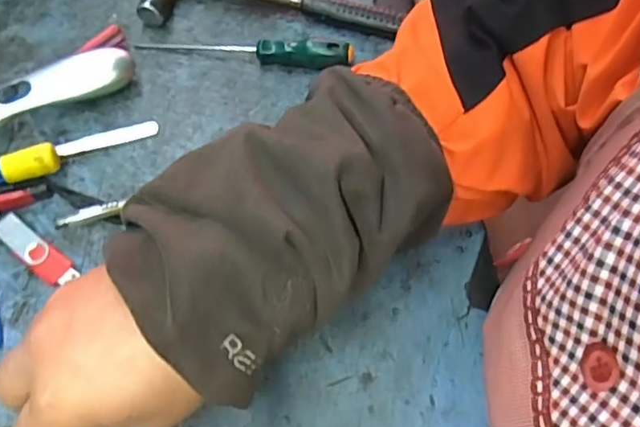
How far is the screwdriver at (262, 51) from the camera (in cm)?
44.4
